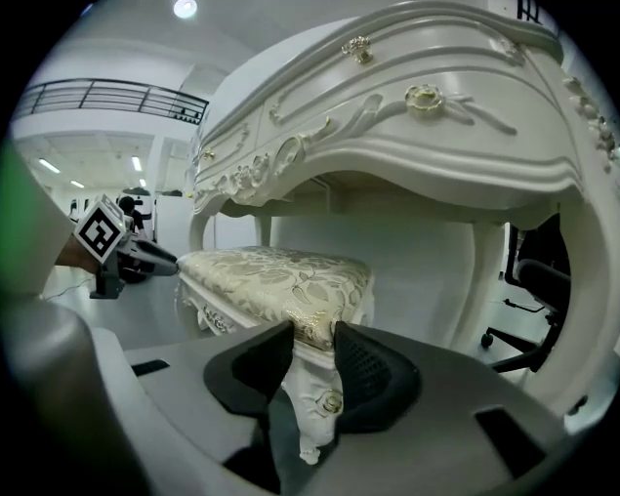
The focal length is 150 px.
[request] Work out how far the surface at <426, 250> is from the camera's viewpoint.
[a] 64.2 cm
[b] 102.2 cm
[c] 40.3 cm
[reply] [c]
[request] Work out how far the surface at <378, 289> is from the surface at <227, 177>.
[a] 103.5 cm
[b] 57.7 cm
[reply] [b]
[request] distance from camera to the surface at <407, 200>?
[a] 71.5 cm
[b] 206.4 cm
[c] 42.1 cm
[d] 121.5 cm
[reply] [c]
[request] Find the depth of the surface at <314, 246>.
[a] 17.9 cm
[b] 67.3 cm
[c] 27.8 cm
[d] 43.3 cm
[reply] [b]
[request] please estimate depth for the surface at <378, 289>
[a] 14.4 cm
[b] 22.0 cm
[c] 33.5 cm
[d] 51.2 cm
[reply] [d]
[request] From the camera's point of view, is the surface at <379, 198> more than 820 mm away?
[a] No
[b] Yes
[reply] [a]
